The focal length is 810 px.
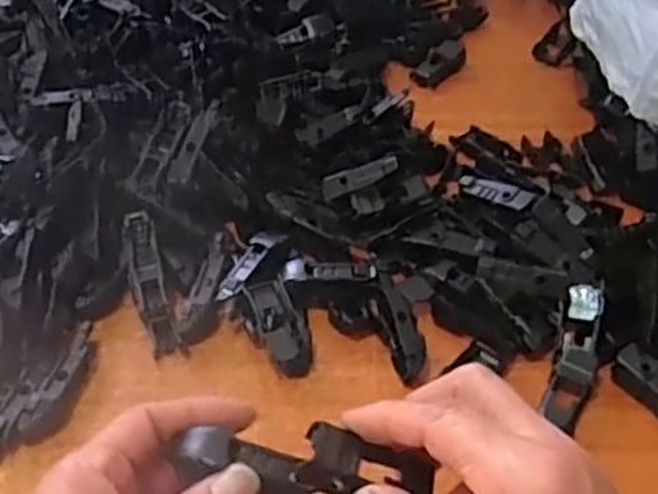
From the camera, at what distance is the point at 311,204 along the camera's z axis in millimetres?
525

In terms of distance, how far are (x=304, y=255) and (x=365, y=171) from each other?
0.225ft

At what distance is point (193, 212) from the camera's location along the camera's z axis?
538 millimetres

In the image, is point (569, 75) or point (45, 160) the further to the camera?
point (569, 75)

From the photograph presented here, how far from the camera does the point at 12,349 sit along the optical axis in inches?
17.40

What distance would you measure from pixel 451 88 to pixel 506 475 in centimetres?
45.7

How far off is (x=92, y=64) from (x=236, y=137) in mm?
137

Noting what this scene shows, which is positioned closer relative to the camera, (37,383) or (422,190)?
(37,383)

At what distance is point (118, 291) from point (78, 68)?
0.184 m

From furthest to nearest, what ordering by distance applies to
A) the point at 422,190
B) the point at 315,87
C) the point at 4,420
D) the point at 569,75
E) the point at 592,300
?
the point at 569,75 → the point at 315,87 → the point at 422,190 → the point at 592,300 → the point at 4,420

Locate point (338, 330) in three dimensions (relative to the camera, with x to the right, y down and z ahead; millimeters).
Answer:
(6, 50, 487)

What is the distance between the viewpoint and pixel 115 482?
0.309 metres

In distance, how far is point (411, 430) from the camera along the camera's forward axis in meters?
0.300

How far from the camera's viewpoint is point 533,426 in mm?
297

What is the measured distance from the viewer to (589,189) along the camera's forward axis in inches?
23.01

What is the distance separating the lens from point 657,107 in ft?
1.679

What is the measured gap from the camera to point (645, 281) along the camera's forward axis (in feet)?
1.548

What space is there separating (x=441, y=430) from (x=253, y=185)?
0.270 metres

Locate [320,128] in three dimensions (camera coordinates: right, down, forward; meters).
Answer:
(-0.006, -0.083, 0.565)

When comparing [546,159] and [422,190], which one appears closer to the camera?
[422,190]

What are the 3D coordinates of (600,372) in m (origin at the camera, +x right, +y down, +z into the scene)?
(0.156, 0.072, 0.473)

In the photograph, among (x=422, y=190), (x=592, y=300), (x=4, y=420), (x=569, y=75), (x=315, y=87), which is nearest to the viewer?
(x=4, y=420)

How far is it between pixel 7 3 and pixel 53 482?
0.497 metres
